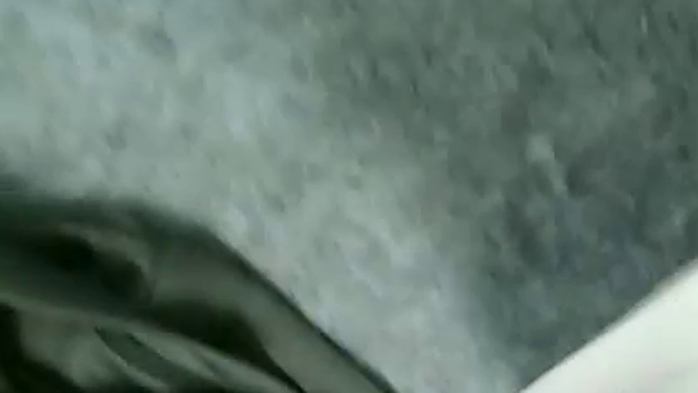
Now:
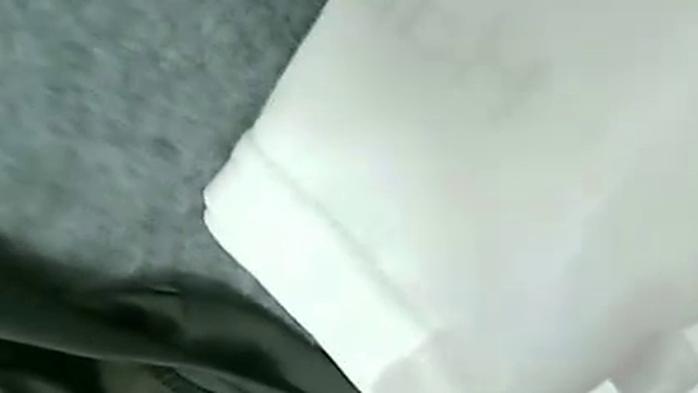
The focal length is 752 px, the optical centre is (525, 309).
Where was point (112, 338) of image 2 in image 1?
[53, 282]
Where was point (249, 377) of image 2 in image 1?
[227, 352]
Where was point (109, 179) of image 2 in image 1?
[68, 65]
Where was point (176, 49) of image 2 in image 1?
out of view
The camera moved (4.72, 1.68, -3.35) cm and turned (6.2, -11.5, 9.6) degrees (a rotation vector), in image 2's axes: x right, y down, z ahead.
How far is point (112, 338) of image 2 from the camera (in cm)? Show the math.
Same point in image 1: (53, 282)
Lens distortion: small
Corrected for the turn = (53, 282) rotated by (-6.2, 11.5, -9.6) degrees = (248, 422)
Parallax in x = 248 - 112 = 136 px
Pixels from centre = 248 - 525 = -277 px
Depth = (focal length * move right - pixels from centre * move ahead) / parallax = (752 * 4.72 - (-277) * (-3.35)) / 136 = (3549.44 - 927.95) / 136 = 2621.49 / 136 = 19.3 cm
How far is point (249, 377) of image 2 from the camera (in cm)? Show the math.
Same point in image 1: (227, 352)
Lens distortion: small
Corrected for the turn = (227, 352) rotated by (-6.2, 11.5, -9.6) degrees = (405, 465)
Parallax in x = 405 - 249 = 156 px
Pixels from centre = 405 - 525 = -120 px
Depth = (focal length * move right - pixels from centre * move ahead) / parallax = (752 * 4.72 - (-120) * (-3.35)) / 156 = (3549.44 - 402) / 156 = 3147.44 / 156 = 20.2 cm
